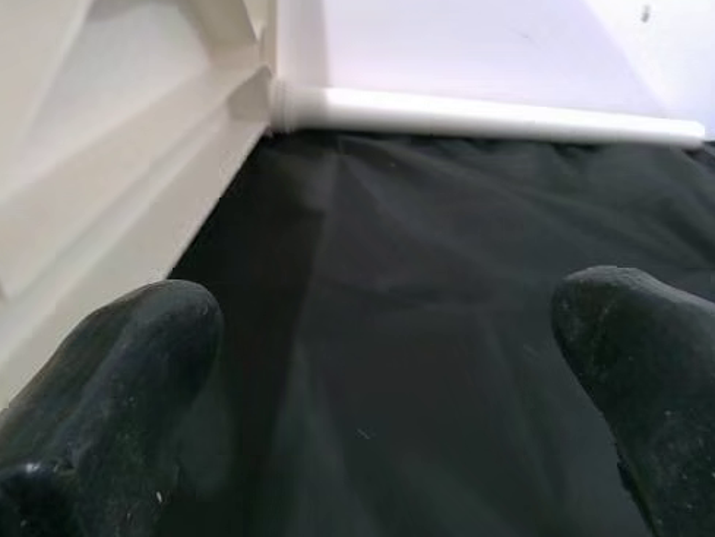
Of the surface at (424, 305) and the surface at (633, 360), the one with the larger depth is the surface at (424, 305).
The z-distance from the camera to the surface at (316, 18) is 51.5 cm.
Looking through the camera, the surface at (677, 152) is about 51.9 cm away.
